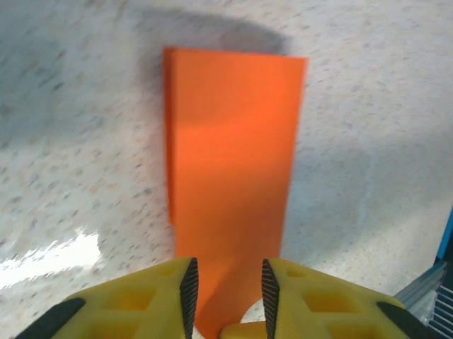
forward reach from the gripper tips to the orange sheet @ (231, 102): 73 mm
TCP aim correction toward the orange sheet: right 0 mm, up 39 mm
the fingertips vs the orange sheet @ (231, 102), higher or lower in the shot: lower
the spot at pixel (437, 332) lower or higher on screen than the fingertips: lower
